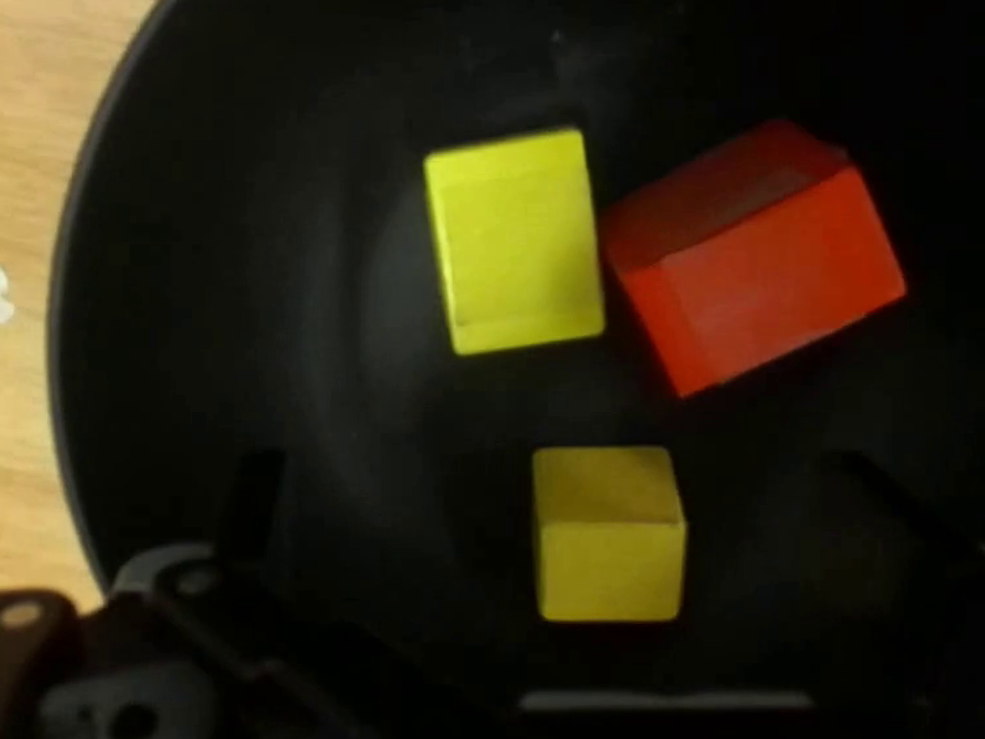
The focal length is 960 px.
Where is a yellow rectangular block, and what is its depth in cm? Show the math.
Location: (519, 243)
Edges: (500, 141), (531, 345)
Size in the image = √((531 - 500)² + (345 - 141)²) = 206 px
Physical size ≈ 3.6 cm
Depth = focal length × physical size / size in the image = 960 × 3.6 / 206 = 16.8 cm
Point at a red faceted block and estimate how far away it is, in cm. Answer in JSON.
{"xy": [754, 263], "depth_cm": 15.7}
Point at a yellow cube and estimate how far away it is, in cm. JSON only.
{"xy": [608, 539], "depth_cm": 18.0}
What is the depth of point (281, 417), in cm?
18.7
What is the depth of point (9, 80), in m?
0.192
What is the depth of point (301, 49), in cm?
15.6
